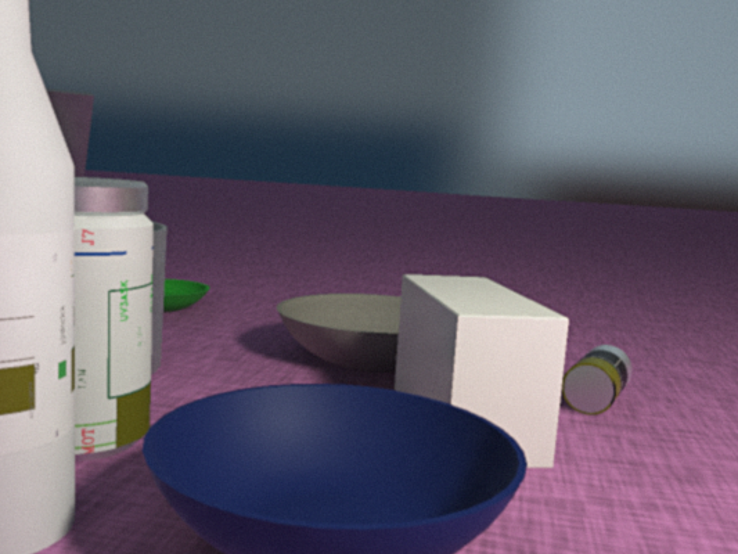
Seen from the camera, the box near x=485, y=356 lies at a depth of 358 mm.
Of the battery near x=597, y=380 and the bowl near x=346, y=316, the one sitting further away is the bowl.
Measured from the camera, the surface at x=477, y=286 is 447 mm away.
